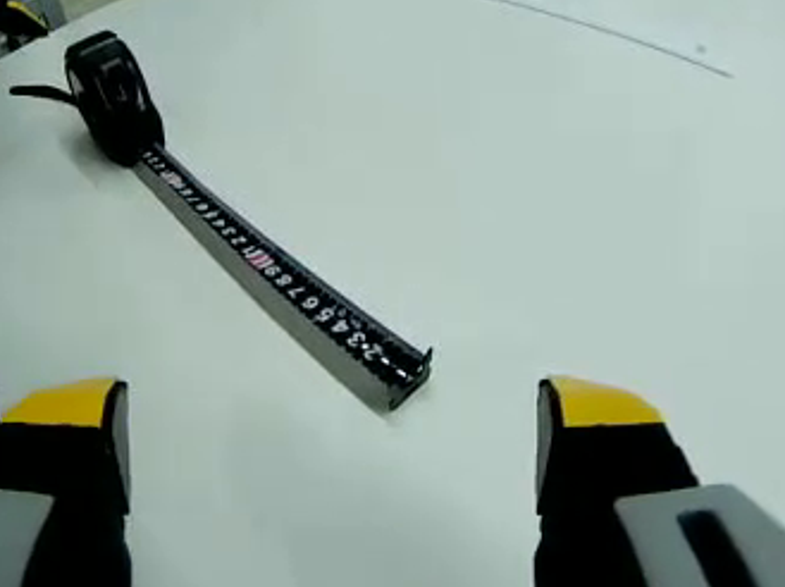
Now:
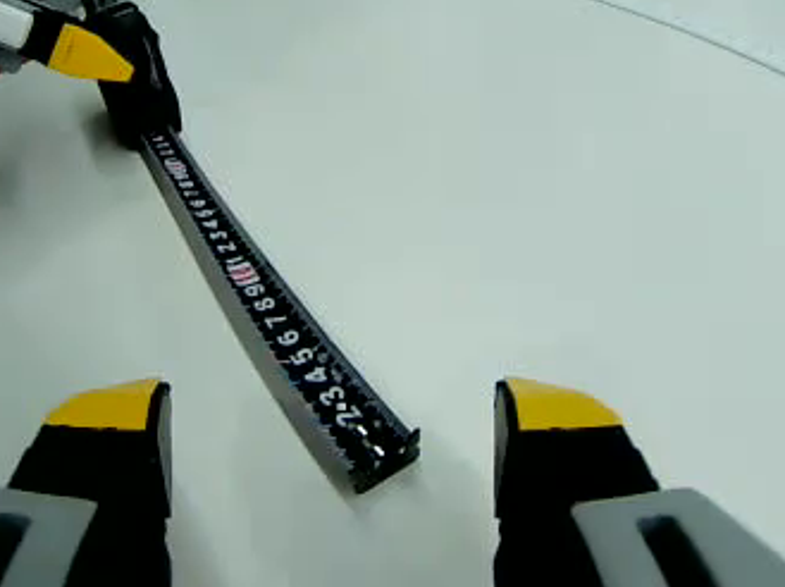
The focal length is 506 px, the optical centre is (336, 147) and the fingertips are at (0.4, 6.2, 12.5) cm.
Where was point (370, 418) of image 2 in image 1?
[390, 351]
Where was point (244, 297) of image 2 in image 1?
[266, 276]
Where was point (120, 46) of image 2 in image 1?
[104, 73]
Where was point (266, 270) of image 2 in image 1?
[277, 254]
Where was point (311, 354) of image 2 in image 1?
[332, 311]
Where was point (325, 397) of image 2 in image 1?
[351, 341]
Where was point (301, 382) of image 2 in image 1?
[330, 333]
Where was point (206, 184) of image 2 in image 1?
[204, 190]
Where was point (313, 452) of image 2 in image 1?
[348, 386]
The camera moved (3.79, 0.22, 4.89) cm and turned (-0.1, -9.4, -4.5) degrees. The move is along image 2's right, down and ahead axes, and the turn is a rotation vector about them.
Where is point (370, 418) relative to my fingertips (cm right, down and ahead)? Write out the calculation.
In image 1: (390, 351)
Lens distortion: significant, but it mostly cancels in the depth
With the camera's turn undone = (390, 351) rotated by (0.1, 9.4, 4.5) degrees = (459, 363)
Shift in x = 459 − 370 = 89 px
Pixels from centre = 459 − 336 = 123 px
Depth = (focal length × move right − pixels from centre × move ahead) / shift = (506 × 3.79 − 123 × 4.89) / 89 = (1917.74 − 601.47) / 89 = 1316.27 / 89 = 14.8 cm
Right of the camera ≈ 1.1 cm
Down from the camera ≈ 8.8 cm
From the fingertips = (right, down, depth) − fingertips = (1.1, 8.8, 14.8) − (0.4, 6.2, 12.5) = (0.7, 2.6, 2.3) cm
If I closed now, would that point be between the fingertips? no
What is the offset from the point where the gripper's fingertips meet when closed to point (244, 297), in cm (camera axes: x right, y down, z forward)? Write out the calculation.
In image 1: (266, 276)
Lens distortion: small
With the camera's turn undone = (266, 276) rotated by (0.1, 9.4, 4.5) degrees = (340, 271)
Shift in x = 340 − 244 = 96 px
Pixels from centre = 340 − 336 = 4 px
Depth = (focal length × move right − pixels from centre × move ahead) / shift = (506 × 3.79 − 4 × 4.89) / 96 = (1917.74 − 19.56) / 96 = 1898.18 / 96 = 19.8 cm
Right of the camera ≈ -3.7 cm
Down from the camera ≈ 6.1 cm
From the fingertips = (right, down, depth) − fingertips = (-3.7, 6.1, 19.8) − (0.4, 6.2, 12.5) = (-4.1, -0.1, 7.3) cm
If I closed now, would that point be between the fingertips? no
